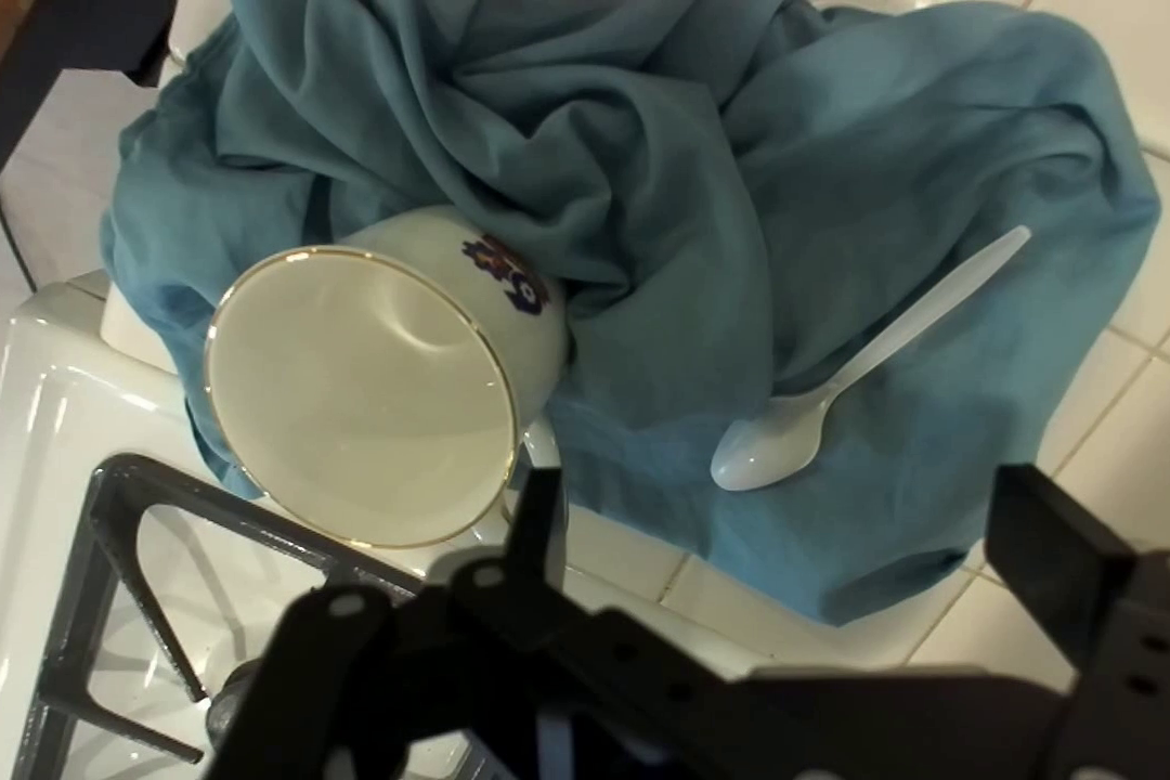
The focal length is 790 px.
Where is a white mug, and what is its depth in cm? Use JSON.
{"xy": [358, 394], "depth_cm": 22.3}
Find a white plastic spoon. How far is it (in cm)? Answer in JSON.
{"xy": [791, 437], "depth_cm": 29.4}
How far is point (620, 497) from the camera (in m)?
0.328
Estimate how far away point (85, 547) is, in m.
0.379
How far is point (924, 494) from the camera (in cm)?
27.7
